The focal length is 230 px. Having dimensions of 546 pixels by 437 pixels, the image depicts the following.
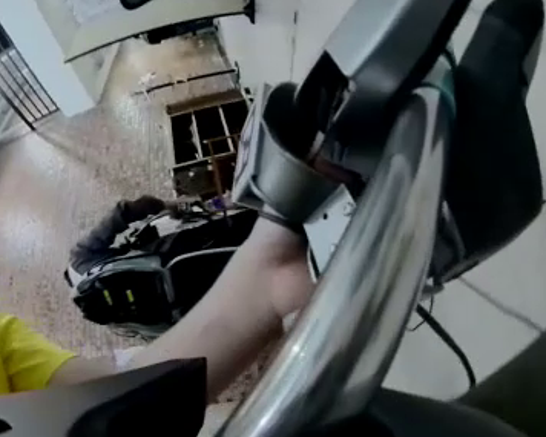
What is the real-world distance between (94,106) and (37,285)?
3.30 m

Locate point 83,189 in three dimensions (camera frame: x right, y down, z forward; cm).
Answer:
(-248.2, -46.7, 247.4)

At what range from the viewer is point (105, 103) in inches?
131.99

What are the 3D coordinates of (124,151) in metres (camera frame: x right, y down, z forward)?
(-2.019, -1.005, 2.803)

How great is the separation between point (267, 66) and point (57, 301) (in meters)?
3.15

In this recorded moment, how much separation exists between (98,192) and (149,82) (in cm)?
247.7

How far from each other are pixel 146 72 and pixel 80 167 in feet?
7.93

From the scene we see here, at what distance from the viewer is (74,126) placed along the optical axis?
308.0 centimetres

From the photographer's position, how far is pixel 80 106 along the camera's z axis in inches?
130.65

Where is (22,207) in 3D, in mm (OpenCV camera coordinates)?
(-3669, -303, 2267)

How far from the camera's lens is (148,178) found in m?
2.58

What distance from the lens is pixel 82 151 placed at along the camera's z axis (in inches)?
110.33

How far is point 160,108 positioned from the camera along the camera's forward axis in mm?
3238

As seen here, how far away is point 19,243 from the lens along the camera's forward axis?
2012 millimetres

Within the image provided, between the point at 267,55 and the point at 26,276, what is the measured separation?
356.6 centimetres

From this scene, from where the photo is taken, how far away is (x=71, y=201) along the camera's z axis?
2.38 meters

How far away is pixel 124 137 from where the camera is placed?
9.618 feet
